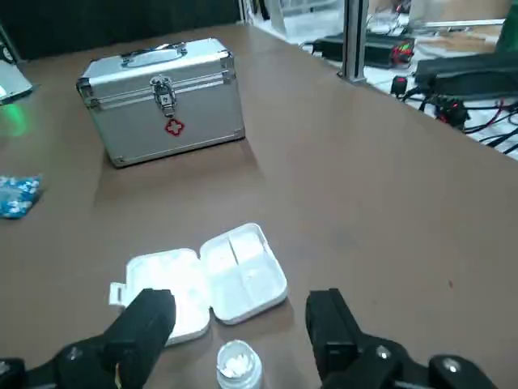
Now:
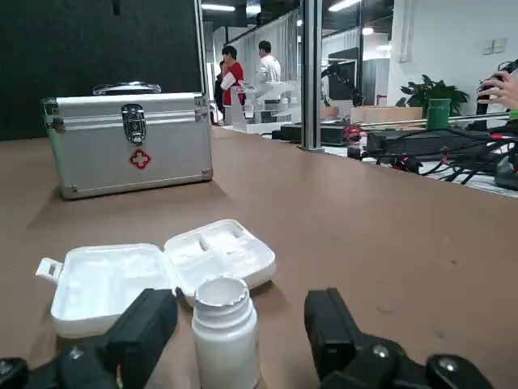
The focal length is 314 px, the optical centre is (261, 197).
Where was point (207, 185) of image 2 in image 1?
[239, 145]
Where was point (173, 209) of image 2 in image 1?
[208, 185]
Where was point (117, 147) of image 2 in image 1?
[152, 119]
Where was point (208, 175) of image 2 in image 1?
[240, 134]
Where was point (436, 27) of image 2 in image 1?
out of view
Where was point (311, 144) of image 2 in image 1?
[352, 73]
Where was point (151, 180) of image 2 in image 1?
[187, 144]
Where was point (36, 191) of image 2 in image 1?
[90, 151]
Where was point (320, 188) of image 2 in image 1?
[350, 155]
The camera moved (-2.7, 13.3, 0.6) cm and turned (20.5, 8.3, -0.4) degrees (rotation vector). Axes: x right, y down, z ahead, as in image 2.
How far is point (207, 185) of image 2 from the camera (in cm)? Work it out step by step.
Same point in image 1: (239, 145)
Lens distortion: small
Corrected for the turn = (239, 145) rotated by (-20.5, -8.3, 0.4) degrees = (192, 259)
Shift in y = 259 - 185 = 74 px
Pixels from centre = 259 - 197 = 62 px
Depth = (focal length * move down - pixels from centre * move ahead) / shift = (314 * 13.3 - 62 * 0.6) / 74 = (4176.2 - 37.2) / 74 = 4139 / 74 = 55.9 cm
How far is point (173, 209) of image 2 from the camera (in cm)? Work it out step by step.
Same point in image 1: (208, 185)
Lens distortion: small
Corrected for the turn = (208, 185) rotated by (-20.5, -8.3, 0.4) degrees = (155, 302)
Shift in y = 302 - 209 = 93 px
Pixels from centre = 302 - 197 = 105 px
Depth = (focal length * move down - pixels from centre * move ahead) / shift = (314 * 13.3 - 105 * 0.6) / 93 = (4176.2 - 63) / 93 = 4113.2 / 93 = 44.2 cm
